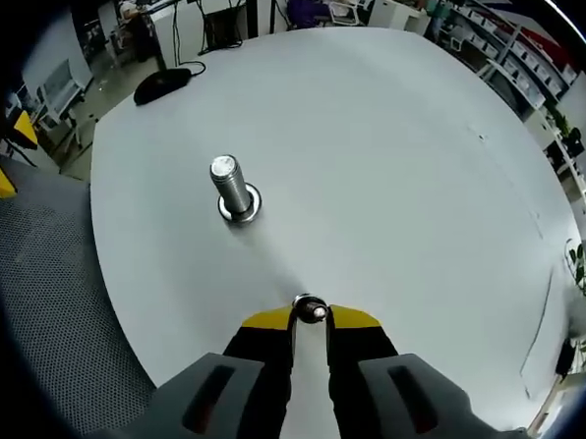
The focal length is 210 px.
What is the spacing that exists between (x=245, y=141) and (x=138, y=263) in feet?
0.55

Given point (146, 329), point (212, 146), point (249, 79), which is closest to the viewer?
point (146, 329)

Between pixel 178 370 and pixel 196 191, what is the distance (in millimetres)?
169

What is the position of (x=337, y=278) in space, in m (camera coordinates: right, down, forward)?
(0.035, 0.047, 0.158)

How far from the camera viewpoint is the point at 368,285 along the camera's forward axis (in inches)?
6.15

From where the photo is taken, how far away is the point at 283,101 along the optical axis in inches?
9.18

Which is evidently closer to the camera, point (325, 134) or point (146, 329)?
point (146, 329)

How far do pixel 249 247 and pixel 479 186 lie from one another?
0.31m

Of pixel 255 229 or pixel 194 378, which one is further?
pixel 255 229

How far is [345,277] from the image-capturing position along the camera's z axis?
15.9 centimetres

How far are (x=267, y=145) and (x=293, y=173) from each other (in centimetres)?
4.4

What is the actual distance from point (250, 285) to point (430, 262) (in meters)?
0.16

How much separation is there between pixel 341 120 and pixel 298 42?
27.5cm

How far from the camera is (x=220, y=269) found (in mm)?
158

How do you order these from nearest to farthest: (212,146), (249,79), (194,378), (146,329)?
(194,378)
(146,329)
(212,146)
(249,79)

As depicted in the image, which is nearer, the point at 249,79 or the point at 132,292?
the point at 132,292

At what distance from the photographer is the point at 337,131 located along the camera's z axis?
0.22 metres

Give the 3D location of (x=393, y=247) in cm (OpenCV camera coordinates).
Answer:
(8.9, 2.6, 16.8)

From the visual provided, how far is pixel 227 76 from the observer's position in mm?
261

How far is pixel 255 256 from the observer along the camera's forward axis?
6.43 inches

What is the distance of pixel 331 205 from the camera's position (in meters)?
0.18

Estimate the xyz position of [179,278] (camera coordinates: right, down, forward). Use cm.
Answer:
(-9.7, 5.0, 15.4)

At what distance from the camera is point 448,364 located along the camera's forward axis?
0.403 ft
